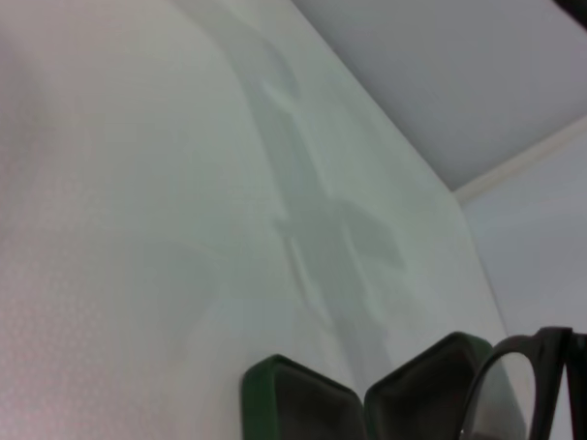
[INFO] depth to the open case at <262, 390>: 8.5 inches.
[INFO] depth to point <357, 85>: 23.9 inches.
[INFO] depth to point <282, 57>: 18.2 inches.
